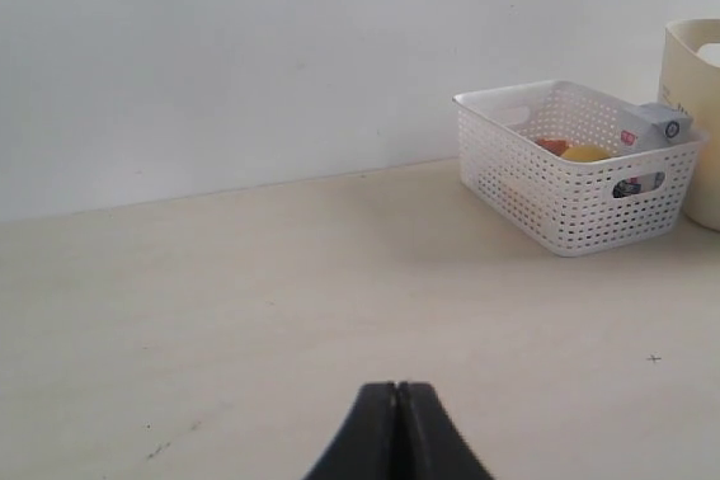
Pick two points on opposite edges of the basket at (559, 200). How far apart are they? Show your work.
Real span ≈ 22.6 cm
Edge pixels: (458, 129), (680, 211)
Apparent span = √((680 − 458)² + (211 − 129)²) = 237 px
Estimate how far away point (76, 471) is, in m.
0.354
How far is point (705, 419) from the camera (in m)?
0.376
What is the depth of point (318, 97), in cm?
65.7
